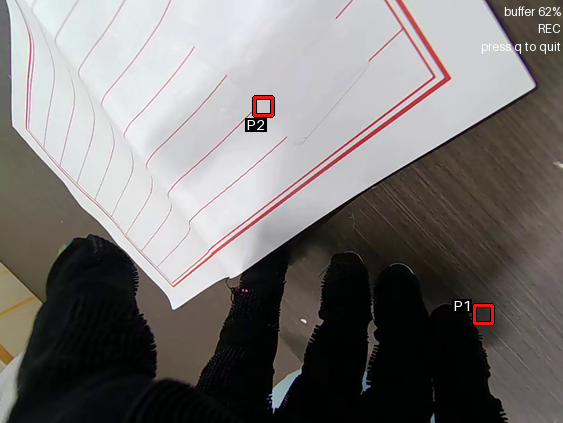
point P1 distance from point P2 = 118 mm
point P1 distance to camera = 120 mm
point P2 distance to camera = 124 mm
